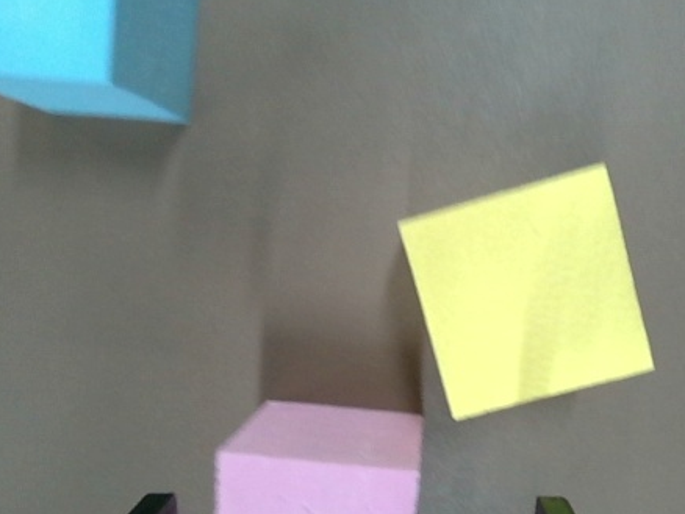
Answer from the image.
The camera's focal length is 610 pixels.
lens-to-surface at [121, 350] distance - 25.4 cm
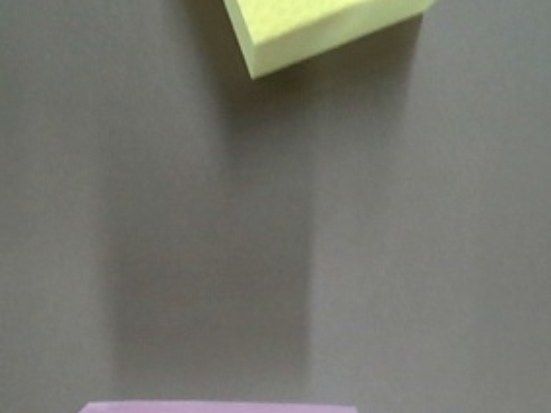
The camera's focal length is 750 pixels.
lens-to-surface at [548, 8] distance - 25.6 cm
